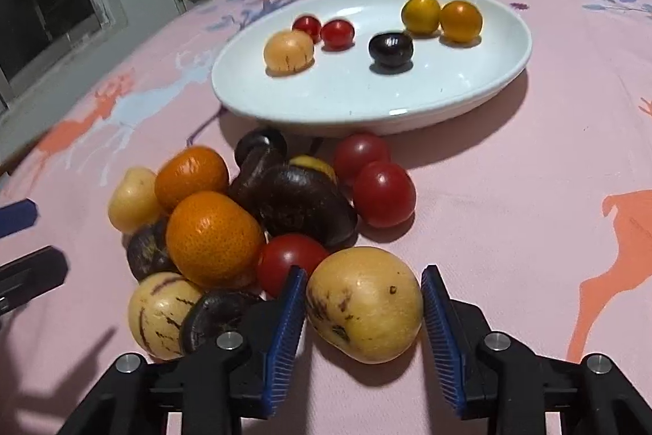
1. How far off is the brown-speckled yellow pear near [364, 300] from whoever took this picture? Give it in centimeters. Round it.
Its depth is about 11 cm.
2. Check whether the brown-speckled yellow pear near [364, 300] measures more than 8 cm from side to side. Write 1 for yes and 0 for no.
0
3. Could you estimate how far the white plate is from the camera? Give it in centimeters. Round it.
I'd estimate 25 cm.
